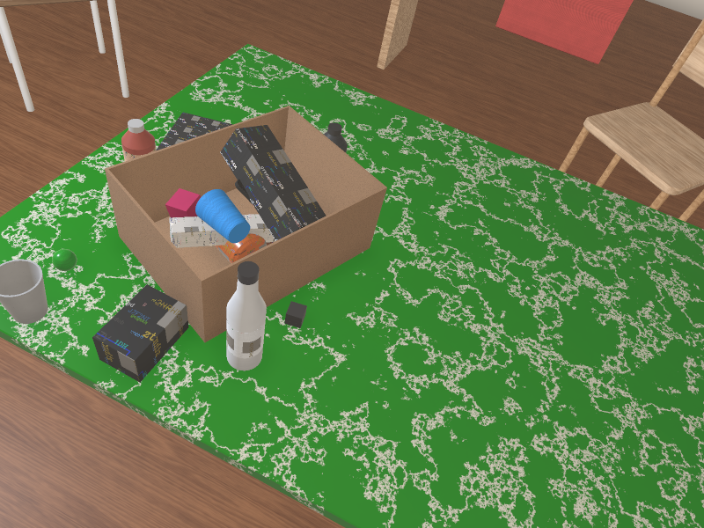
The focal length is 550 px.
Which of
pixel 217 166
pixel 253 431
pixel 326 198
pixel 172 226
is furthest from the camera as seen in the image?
pixel 326 198

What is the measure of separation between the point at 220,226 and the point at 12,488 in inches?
36.72

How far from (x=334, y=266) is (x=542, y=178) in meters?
0.666

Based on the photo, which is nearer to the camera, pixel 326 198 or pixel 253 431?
pixel 253 431

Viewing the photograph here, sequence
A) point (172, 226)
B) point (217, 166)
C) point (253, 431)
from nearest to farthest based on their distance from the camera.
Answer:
point (253, 431) < point (172, 226) < point (217, 166)

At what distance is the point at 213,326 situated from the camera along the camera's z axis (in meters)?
0.928

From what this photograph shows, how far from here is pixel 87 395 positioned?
151.6 centimetres

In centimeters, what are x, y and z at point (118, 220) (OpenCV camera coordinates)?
(-43.4, -8.1, 101.9)

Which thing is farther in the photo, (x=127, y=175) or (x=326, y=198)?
(x=326, y=198)

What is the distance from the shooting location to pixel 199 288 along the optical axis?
840 mm

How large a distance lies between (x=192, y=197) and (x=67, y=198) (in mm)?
295

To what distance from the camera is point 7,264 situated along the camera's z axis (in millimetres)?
879

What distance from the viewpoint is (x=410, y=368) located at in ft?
3.223

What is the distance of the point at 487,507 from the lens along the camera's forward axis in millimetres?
842

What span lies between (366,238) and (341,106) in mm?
534

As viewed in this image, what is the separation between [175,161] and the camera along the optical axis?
1033mm

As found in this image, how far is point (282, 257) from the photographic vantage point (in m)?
0.938

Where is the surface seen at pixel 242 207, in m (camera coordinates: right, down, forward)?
(-0.234, -0.121, 1.170)

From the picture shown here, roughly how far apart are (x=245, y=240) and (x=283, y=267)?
0.099 meters

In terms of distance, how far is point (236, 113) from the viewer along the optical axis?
1.387 m

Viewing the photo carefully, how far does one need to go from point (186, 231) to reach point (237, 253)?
98 millimetres

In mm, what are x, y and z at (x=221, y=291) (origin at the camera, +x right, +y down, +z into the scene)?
(-209, 44, 875)
